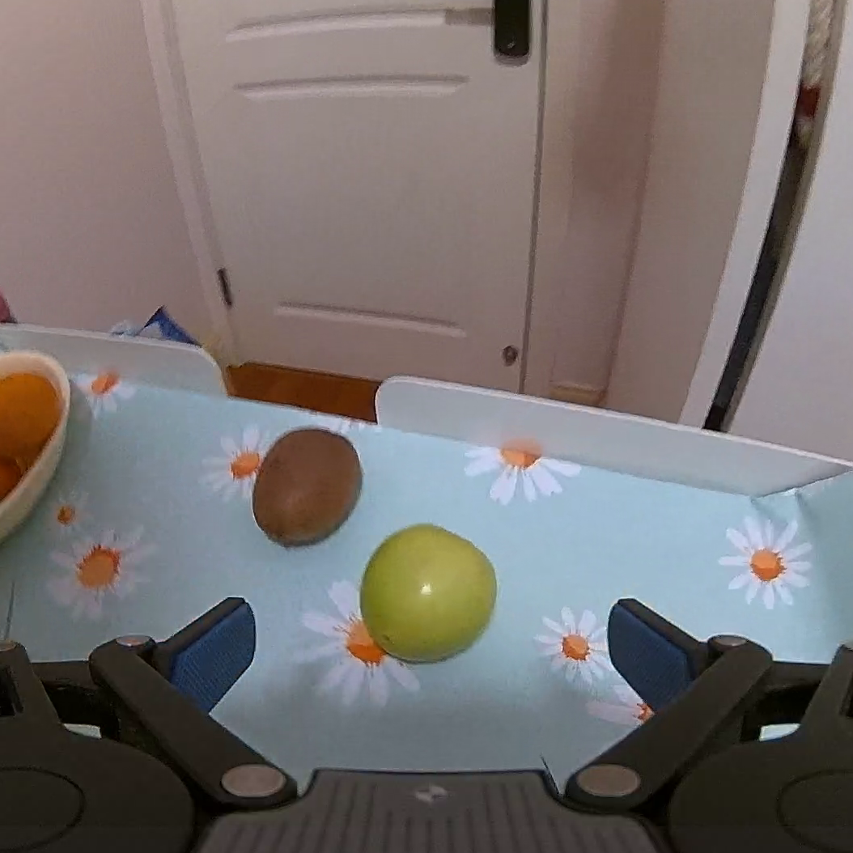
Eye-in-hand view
> To get the round green apple sliding toward the orange located at (17, 409), which side of it do I hit, left or right, camera view?
1) left
2) right
2
> If a plate must go to the left of both the round green apple and the orange located at (17, 409) in the image, which one must it go beside, the orange located at (17, 409) or the round green apple?
1) the orange
2) the round green apple
1
> If you spun the picture half a turn, which of the orange located at (17, 409) or the round green apple would sit higher in the frame?
1) the round green apple
2) the orange
1
> Which of the orange located at (17, 409) or the round green apple has the larger y coordinate if y increases downward in the image?
1) the round green apple
2) the orange
1
